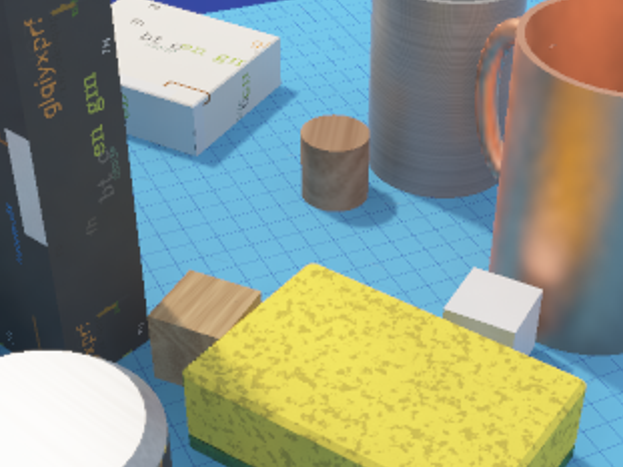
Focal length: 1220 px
Compute the depth of the mug at pixel (437, 59) in camera coordinates. Give it in millimetres.
=> About 510 millimetres.
Quick check: how far is the cylinder at pixel (335, 163) from the sponge at pixel (385, 419)? Give it in millimetres.
=> About 166 millimetres.
Which would the camera see as farther away: the cylinder at pixel (335, 163) or the sponge at pixel (385, 419)?
=> The cylinder.
In three-dimensional space, how far apart are point (525, 111) and the mug at pixel (437, 59)? Give it in millimetres.
=> About 90 millimetres.
Can you tell how far point (143, 47) is from the camera? Give it in millimetres.
=> About 602 millimetres.
Checking: how far is point (609, 215) from my camera right now? Give it in millimetres.
=> About 426 millimetres.
